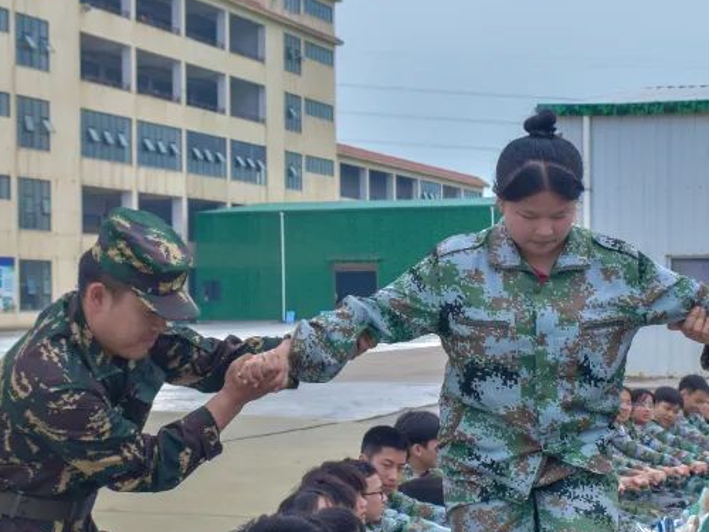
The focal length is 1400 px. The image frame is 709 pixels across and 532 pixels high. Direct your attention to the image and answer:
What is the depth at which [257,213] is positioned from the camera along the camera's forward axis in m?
56.5

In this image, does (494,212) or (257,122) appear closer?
(494,212)

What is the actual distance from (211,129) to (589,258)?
55.9 meters

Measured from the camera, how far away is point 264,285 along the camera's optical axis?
55890mm

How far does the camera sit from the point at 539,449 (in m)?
3.76

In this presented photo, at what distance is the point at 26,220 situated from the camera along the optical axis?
1962 inches

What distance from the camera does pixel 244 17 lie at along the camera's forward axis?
62.4 metres

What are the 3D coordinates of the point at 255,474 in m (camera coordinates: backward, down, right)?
(-10.84, 1.61, -0.76)

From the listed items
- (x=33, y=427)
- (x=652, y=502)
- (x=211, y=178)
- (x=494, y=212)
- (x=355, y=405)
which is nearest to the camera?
(x=33, y=427)

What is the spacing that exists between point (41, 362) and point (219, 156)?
186 feet

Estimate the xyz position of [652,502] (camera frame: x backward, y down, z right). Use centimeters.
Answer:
(-846, 146, 184)

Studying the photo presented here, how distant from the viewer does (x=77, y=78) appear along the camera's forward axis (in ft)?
171

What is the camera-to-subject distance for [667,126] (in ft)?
63.6

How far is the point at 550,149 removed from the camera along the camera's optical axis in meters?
3.77

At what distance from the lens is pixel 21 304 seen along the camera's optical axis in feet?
163

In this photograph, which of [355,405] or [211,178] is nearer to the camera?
[355,405]

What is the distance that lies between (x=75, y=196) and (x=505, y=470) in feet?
161

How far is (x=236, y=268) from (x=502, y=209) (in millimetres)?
53227

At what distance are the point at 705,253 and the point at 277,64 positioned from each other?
151ft

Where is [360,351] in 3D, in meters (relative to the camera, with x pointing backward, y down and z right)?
(-4.03, 0.25, 0.02)

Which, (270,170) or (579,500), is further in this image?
(270,170)

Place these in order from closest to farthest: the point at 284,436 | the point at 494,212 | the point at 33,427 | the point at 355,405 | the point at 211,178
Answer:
the point at 33,427 → the point at 284,436 → the point at 355,405 → the point at 494,212 → the point at 211,178

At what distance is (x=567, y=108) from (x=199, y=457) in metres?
16.6
